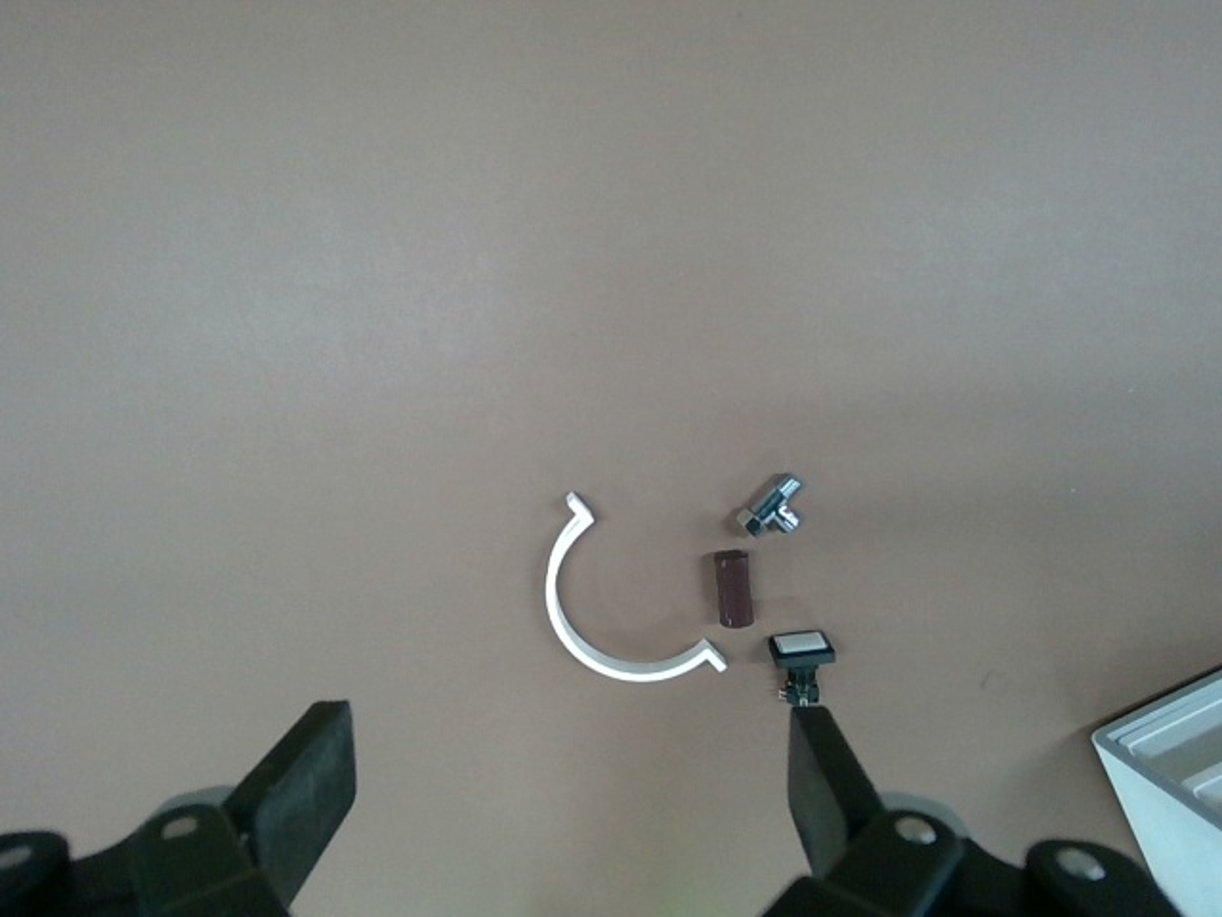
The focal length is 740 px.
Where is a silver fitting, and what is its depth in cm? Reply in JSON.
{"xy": [770, 511], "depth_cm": 61.7}
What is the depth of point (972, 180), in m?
0.600
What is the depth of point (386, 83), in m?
0.575
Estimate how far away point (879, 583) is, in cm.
65.0
